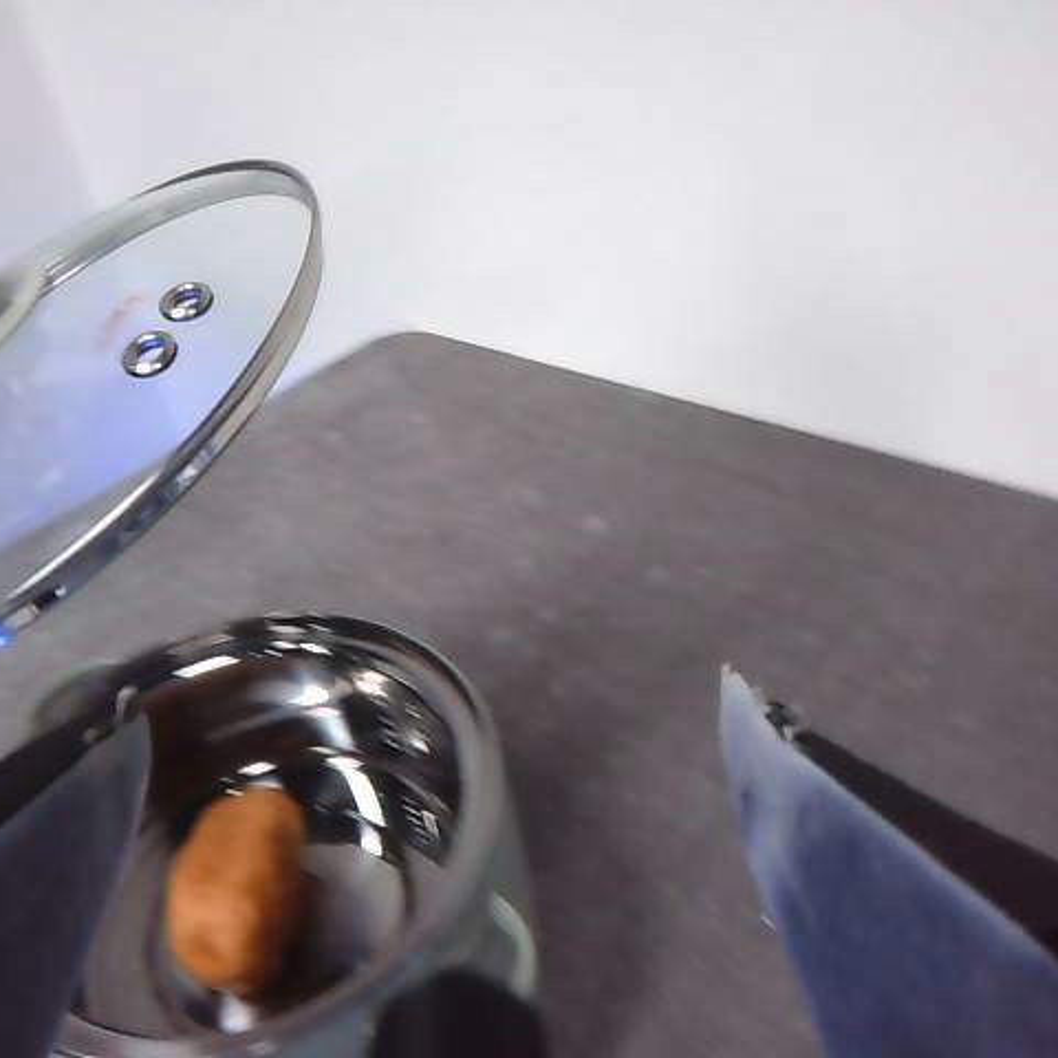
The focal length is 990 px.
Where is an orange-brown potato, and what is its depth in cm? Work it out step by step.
Pixel: (236, 884)
Endpoints: (168, 868), (295, 919)
Span in the image = √((295 - 168)² + (919 - 868)²) = 137 px
Real span ≈ 6.2 cm
Distance from the camera = focal length · real span / span in the image = 990 · 6.2 / 137 = 44.8 cm
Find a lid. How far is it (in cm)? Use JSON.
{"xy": [51, 422], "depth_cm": 28.1}
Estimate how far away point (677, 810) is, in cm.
55.3
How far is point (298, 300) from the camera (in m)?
0.275
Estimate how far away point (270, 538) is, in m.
0.831
